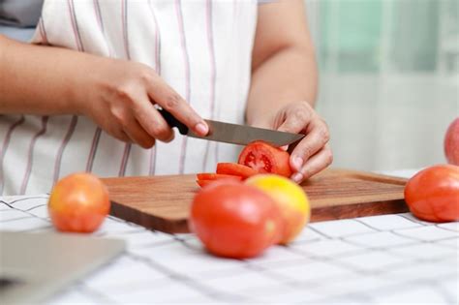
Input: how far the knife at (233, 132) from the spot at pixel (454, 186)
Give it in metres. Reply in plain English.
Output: Just about 0.3 m.
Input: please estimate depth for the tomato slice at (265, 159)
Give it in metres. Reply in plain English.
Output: About 1.3 m.
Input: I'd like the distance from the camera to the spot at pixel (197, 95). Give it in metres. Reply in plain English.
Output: The depth is 1.5 m.
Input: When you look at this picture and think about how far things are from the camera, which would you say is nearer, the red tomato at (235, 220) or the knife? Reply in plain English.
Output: I'd say the red tomato.
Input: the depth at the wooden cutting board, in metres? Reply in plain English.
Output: Somewhere near 1.2 m.
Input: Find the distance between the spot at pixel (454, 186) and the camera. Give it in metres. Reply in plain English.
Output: The depth is 1.1 m.
